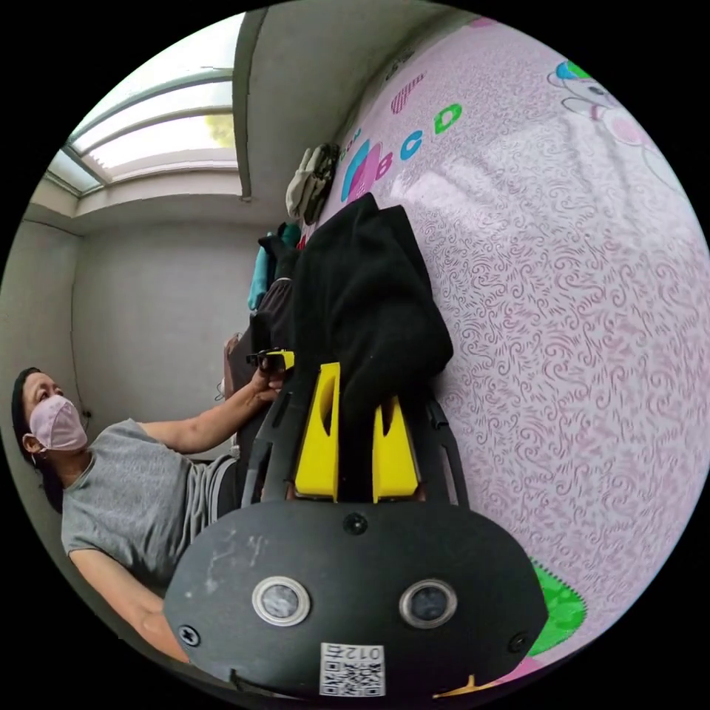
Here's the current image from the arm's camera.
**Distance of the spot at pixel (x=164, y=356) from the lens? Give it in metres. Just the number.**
1.739

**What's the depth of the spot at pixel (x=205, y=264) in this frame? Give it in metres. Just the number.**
1.710

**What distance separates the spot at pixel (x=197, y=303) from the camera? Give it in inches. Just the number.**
70.3

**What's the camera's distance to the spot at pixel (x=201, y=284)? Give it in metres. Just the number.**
1.750

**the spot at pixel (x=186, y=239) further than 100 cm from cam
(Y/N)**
Y.

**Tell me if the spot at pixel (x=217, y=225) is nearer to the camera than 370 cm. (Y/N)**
Y.

